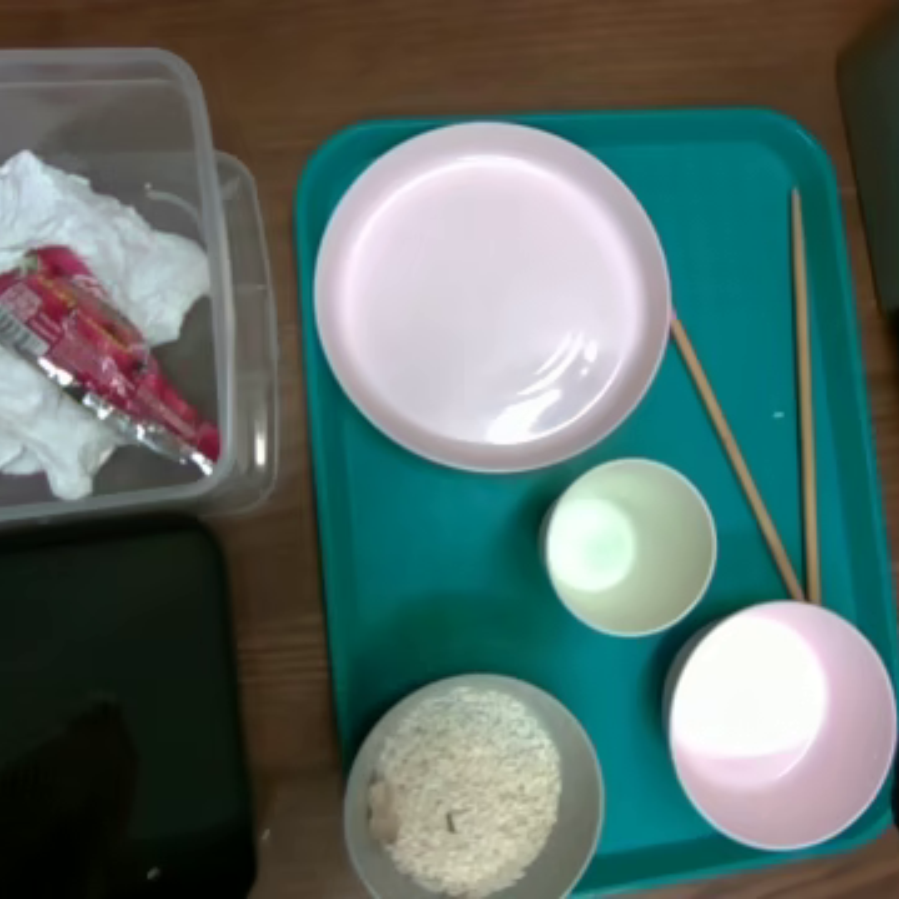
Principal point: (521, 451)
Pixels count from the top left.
[request] Vector, fingertips to the small white cup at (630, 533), camera axes x right, y down, z forward, centimetres.
[reply] (6.0, 0.9, 33.5)
